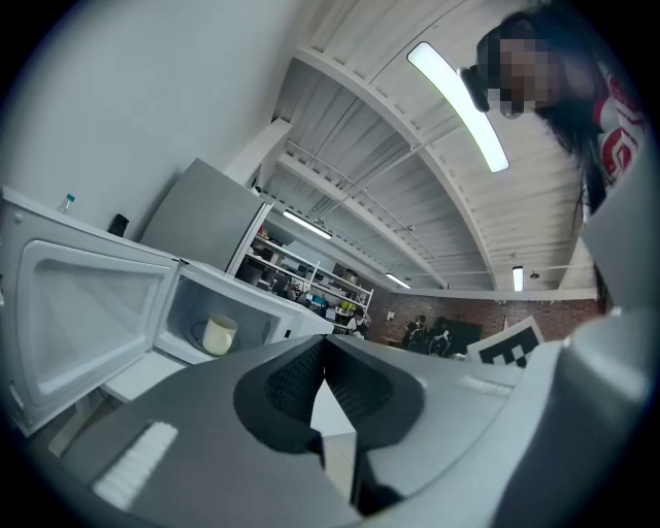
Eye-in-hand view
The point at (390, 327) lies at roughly 382.0 centimetres from the camera.
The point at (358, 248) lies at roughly 384.4 centimetres from the camera.
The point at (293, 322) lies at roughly 35.7 centimetres from the camera.
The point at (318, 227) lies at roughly 290.9 centimetres from the camera.
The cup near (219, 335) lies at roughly 31.8 centimetres from the camera.
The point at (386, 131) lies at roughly 125.3 centimetres from the camera.
